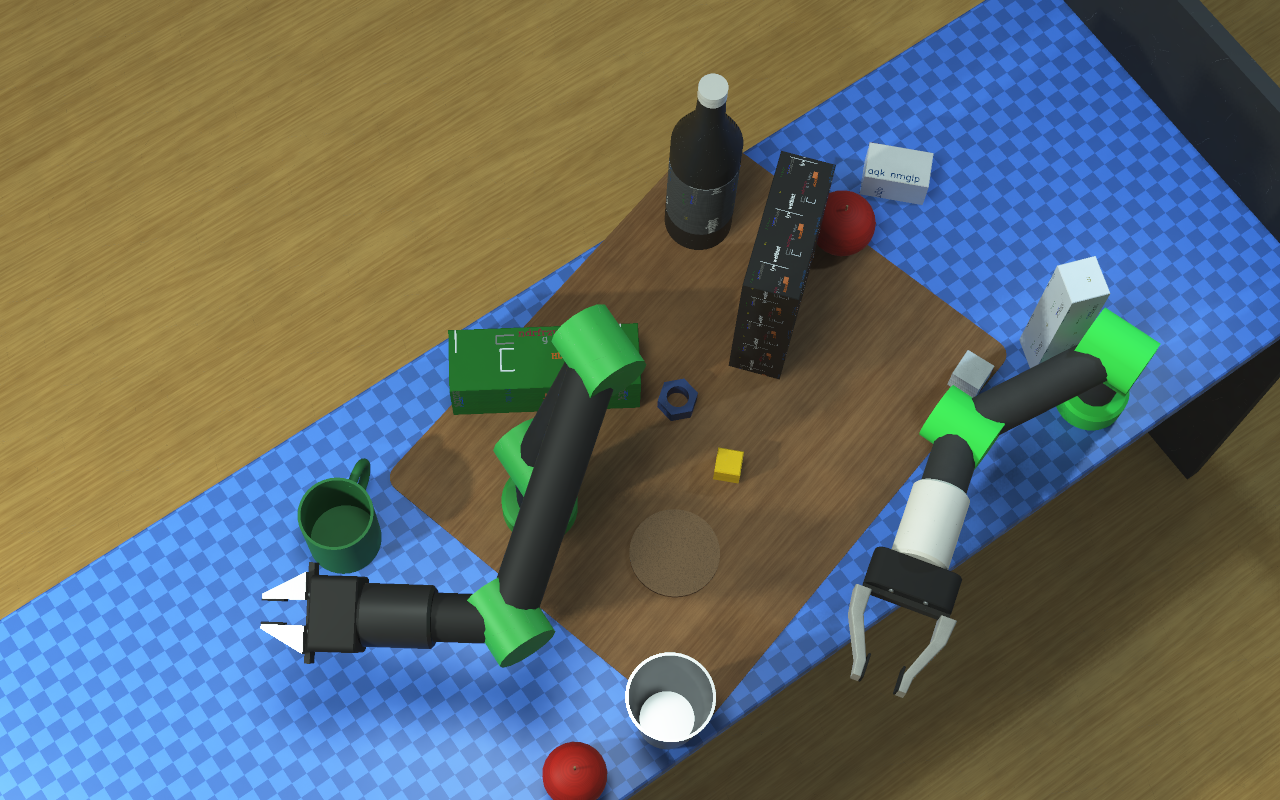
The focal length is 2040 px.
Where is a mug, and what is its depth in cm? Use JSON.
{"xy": [341, 522], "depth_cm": 217.0}
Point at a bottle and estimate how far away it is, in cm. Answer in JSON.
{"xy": [703, 170], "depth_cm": 211.8}
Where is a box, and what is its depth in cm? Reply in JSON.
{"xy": [1065, 310], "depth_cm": 209.2}
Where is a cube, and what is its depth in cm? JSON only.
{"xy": [971, 374], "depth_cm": 221.3}
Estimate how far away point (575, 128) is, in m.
3.034
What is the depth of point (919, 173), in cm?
228.6
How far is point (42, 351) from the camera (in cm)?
288.8
